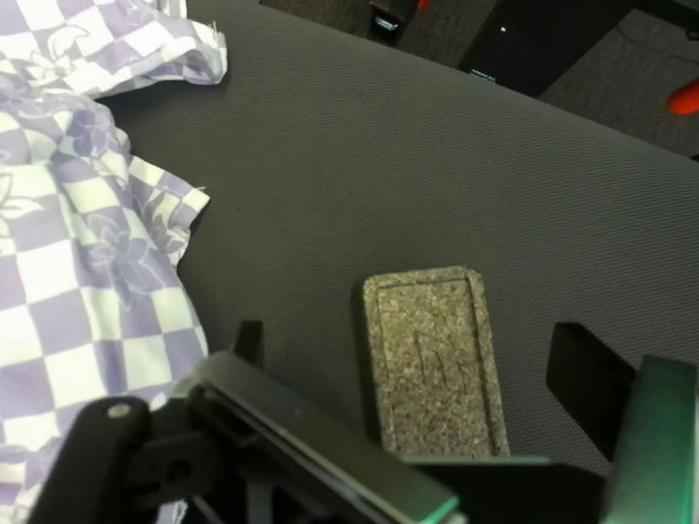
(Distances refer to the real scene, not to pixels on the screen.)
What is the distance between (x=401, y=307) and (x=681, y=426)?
0.410ft

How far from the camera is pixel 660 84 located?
3.315 ft

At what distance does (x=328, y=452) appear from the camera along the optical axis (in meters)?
0.085

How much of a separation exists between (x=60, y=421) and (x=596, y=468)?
0.215 metres

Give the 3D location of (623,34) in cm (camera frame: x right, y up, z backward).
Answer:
(49.5, 41.4, -101.6)

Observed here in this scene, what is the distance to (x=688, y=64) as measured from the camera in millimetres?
1015

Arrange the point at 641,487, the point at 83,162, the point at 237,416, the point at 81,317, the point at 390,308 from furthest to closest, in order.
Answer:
the point at 390,308 → the point at 83,162 → the point at 81,317 → the point at 237,416 → the point at 641,487

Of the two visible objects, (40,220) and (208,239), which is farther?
(208,239)

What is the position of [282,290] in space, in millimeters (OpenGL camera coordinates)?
(-30, -13, -241)

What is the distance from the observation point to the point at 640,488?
79 mm

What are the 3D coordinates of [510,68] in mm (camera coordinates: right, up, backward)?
(150, 182, -518)

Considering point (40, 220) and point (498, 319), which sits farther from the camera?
point (498, 319)

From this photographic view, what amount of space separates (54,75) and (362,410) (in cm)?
19.5

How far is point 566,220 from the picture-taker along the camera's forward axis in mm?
253

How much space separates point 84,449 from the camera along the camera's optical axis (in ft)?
0.287

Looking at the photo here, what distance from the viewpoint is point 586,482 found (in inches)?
3.64

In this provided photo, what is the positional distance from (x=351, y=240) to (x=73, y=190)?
0.389 feet

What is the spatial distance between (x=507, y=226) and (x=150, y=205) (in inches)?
6.39

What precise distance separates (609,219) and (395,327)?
116 millimetres

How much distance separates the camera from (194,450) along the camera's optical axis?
107 mm

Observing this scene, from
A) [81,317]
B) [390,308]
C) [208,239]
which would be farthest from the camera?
[208,239]

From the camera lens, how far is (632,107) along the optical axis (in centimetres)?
100.5
